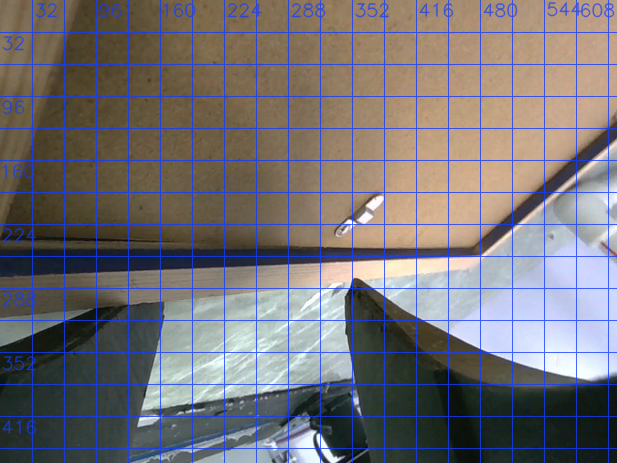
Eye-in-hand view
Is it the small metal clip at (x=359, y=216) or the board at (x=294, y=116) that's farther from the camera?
The small metal clip

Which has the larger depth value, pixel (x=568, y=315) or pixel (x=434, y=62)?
Pixel (x=568, y=315)

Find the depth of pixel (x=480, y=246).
About 30.9 cm

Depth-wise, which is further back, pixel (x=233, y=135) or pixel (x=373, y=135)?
Pixel (x=373, y=135)

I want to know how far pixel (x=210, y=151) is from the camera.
About 10.1 cm

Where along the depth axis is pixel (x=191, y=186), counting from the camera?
About 10.6 cm

